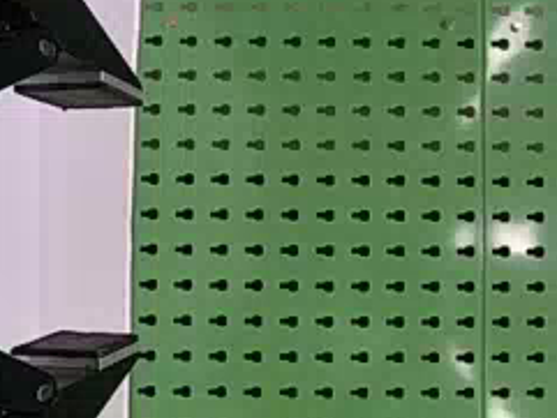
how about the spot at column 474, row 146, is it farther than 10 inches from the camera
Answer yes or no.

yes

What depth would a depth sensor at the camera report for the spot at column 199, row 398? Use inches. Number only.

28.2

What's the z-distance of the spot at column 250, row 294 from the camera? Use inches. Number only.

28.1

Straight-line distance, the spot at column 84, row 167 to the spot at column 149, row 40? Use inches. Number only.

9.4

